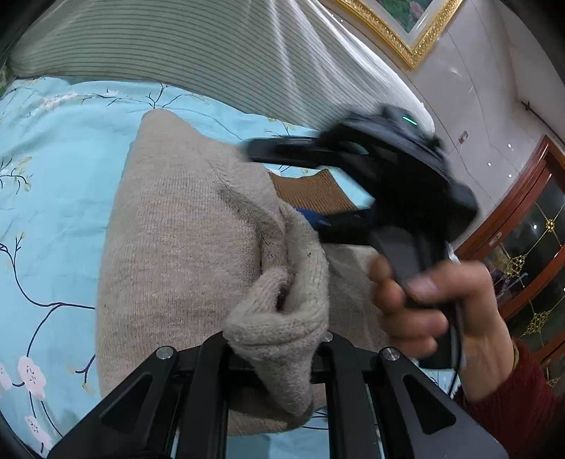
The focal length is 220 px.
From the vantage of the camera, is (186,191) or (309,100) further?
(309,100)

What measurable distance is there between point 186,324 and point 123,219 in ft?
0.244

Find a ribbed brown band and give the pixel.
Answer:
(310, 190)

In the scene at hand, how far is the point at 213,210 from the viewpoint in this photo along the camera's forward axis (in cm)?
13.6

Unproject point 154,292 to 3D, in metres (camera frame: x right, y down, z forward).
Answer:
(-0.065, 0.029, 0.098)

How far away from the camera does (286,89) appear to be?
387 millimetres

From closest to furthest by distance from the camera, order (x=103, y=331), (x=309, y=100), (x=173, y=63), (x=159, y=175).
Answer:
(x=103, y=331), (x=159, y=175), (x=173, y=63), (x=309, y=100)

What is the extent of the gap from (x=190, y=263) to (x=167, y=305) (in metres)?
0.028

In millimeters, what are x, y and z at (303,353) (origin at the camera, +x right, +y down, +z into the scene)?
(9, 41, 68)

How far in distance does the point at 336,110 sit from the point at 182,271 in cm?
53.1

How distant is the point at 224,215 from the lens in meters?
0.138

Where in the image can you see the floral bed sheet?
[53,148]

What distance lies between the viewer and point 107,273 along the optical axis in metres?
0.091

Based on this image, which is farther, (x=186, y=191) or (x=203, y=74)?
(x=203, y=74)

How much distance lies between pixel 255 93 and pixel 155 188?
362 mm

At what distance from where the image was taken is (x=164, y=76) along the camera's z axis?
0.273 m

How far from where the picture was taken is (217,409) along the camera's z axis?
0.152 ft

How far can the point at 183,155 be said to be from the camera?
146mm

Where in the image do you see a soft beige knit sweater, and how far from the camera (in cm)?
[183, 247], 11.7 cm

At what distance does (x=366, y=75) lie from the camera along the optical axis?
422 mm
